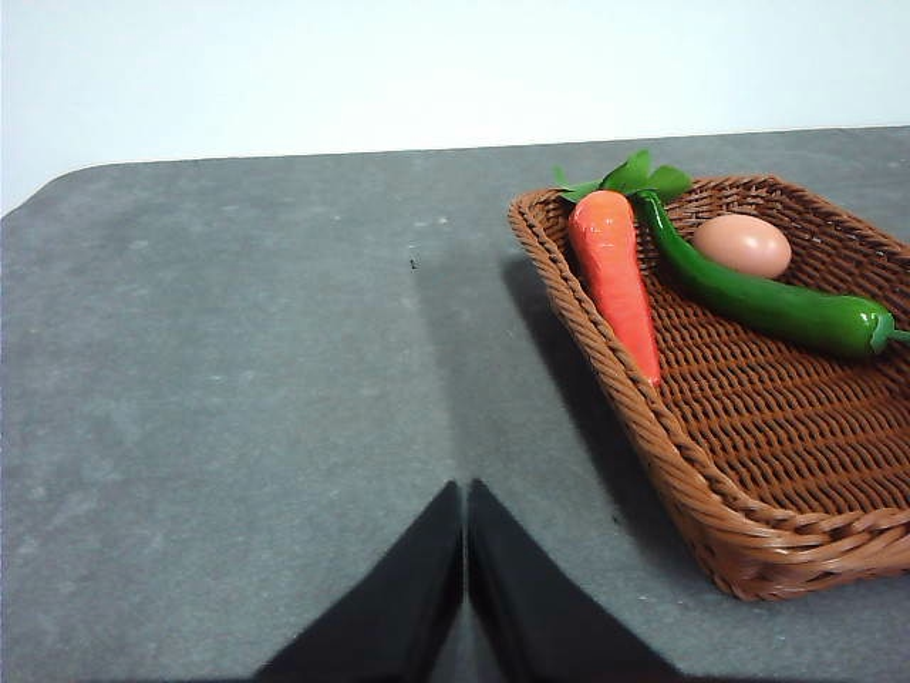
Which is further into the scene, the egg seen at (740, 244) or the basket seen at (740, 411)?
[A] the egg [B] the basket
A
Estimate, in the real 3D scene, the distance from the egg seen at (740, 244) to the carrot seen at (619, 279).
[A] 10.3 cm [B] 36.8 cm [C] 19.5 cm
A
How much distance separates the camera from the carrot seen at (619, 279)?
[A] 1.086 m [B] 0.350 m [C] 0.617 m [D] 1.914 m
B
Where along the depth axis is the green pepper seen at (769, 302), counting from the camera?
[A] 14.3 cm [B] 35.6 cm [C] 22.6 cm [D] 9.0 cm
B
